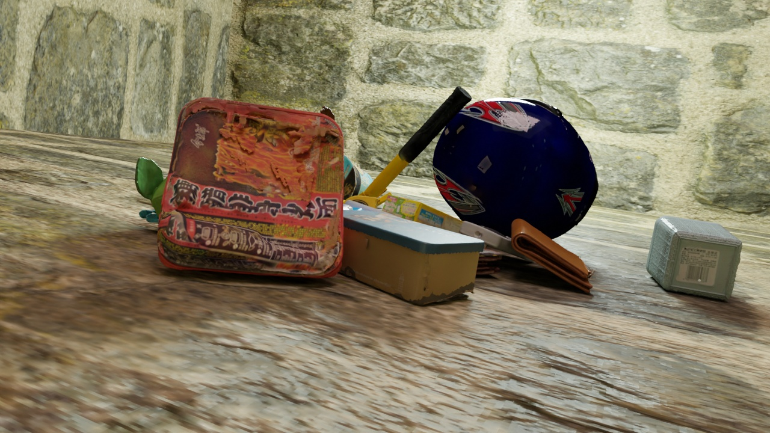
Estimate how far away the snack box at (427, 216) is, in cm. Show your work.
Edges: (385, 199), (461, 227)
Real size parallel to the image plane ≈ 11.8 cm
Size in the image = √((461 - 385)² + (227 - 199)²) = 81 px
Focal length ≈ 550 px
Depth = focal length × real size / size in the image = 550 × 11.8 / 81 = 80.1 cm
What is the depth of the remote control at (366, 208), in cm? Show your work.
Edges: (344, 216), (401, 217)
Real size parallel to the image plane ≈ 8.0 cm
Size in the image = √((401 - 344)² + (217 - 216)²) = 57 px
Depth = focal length × real size / size in the image = 550 × 8.0 / 57 = 77.2 cm
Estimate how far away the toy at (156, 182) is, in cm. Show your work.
Edges: (139, 216), (327, 107)
Real size parallel to the image plane ≈ 26.9 cm
Size in the image = √((327 - 139)² + (216 - 107)²) = 217 px
Depth = focal length × real size / size in the image = 550 × 26.9 / 217 = 68.2 cm
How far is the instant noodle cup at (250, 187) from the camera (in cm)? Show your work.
Edges: (164, 187), (342, 187)
Real size parallel to the image plane ≈ 17.4 cm
Size in the image = 342 - 164 = 178 px
Depth = focal length × real size / size in the image = 550 × 17.4 / 178 = 53.8 cm
